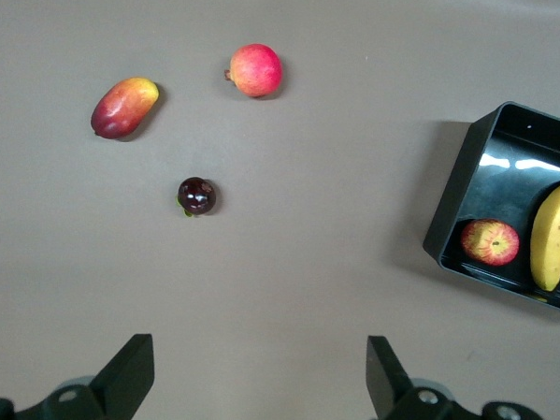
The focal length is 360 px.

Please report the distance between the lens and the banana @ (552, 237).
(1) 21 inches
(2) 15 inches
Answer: 1
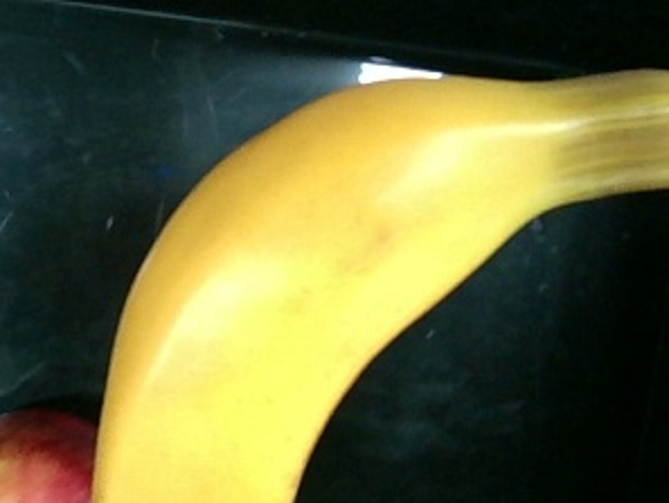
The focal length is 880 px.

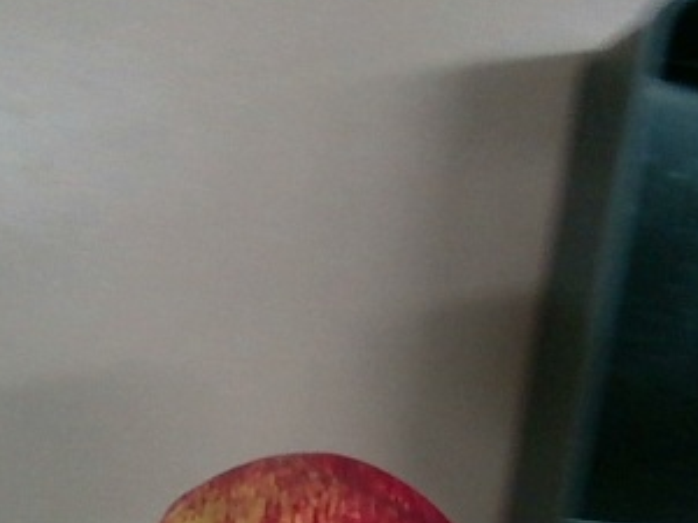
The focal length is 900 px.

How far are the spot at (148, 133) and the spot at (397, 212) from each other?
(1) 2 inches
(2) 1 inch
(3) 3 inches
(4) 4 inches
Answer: 4
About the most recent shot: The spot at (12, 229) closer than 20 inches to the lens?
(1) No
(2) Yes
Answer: 2
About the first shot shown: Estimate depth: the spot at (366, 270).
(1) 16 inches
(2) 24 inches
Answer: 2
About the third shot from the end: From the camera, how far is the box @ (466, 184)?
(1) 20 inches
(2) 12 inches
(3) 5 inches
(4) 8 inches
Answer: 1
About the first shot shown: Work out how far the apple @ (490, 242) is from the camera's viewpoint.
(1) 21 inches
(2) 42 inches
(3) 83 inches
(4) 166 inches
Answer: 1
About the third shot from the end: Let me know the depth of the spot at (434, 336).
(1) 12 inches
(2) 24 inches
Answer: 2
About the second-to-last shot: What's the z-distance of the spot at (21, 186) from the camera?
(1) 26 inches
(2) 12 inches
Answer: 2
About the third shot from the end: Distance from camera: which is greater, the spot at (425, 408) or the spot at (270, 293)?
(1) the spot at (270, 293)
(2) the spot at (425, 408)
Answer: 1
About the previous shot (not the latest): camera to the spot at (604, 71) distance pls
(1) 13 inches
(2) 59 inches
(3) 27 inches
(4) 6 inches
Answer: 1
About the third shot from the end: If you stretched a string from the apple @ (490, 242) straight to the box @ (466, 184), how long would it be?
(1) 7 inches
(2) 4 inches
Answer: 2
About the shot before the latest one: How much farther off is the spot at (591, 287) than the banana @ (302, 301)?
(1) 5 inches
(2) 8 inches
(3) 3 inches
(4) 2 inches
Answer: 2
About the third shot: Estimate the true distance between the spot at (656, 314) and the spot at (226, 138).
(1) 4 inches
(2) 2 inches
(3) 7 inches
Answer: 3
